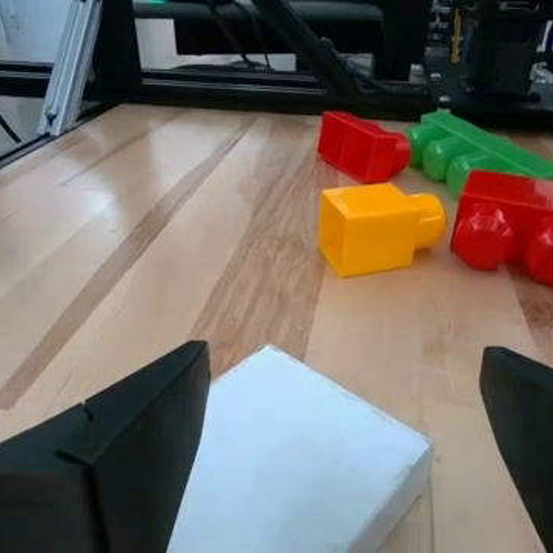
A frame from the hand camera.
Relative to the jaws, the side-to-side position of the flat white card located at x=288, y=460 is 1.4 cm left.
